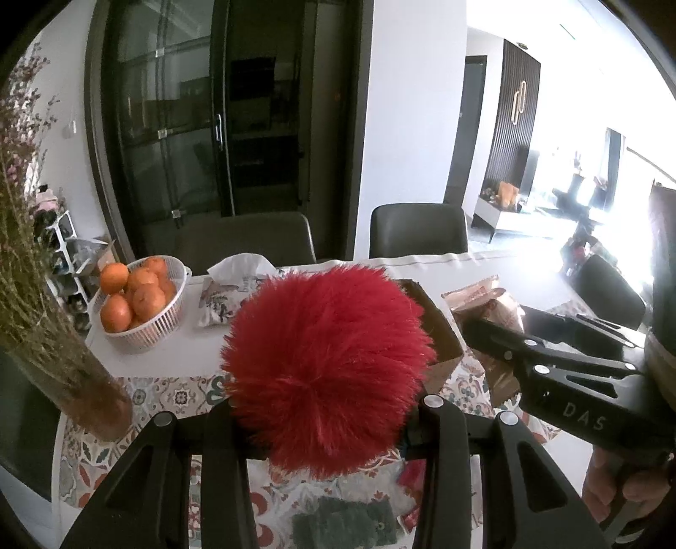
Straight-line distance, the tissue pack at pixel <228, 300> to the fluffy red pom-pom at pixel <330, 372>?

17.4 inches

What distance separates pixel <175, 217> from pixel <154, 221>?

6.5 inches

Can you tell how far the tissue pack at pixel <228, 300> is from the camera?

18.2 inches

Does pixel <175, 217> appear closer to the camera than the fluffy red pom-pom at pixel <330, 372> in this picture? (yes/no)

no

